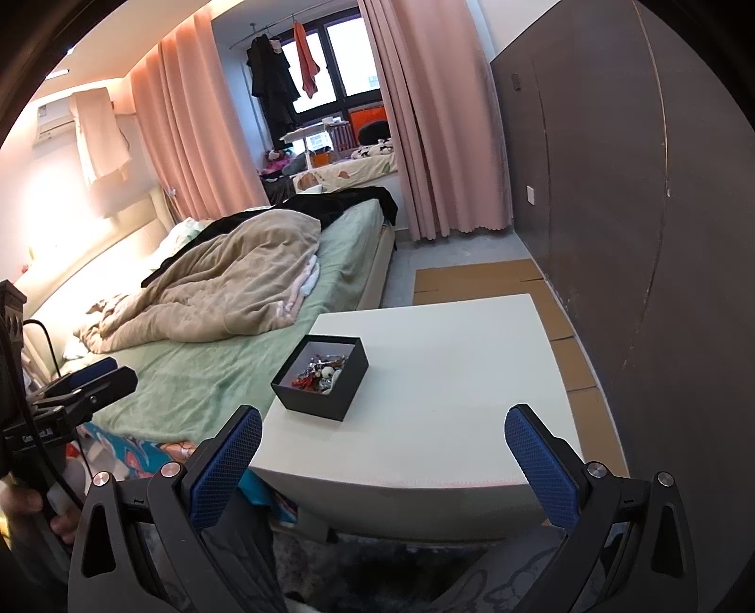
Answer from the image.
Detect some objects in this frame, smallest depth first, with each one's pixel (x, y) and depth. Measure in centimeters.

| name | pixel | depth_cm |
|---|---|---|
| small white table | [420, 452] | 32.5 |
| black box | [335, 406] | 37.5 |
| brown cardboard sheet | [599, 440] | 61.7 |
| beige blanket | [248, 280] | 75.2 |
| black garment | [326, 208] | 134.6 |
| small white table | [303, 133] | 171.9 |
| black garment | [278, 191] | 191.0 |

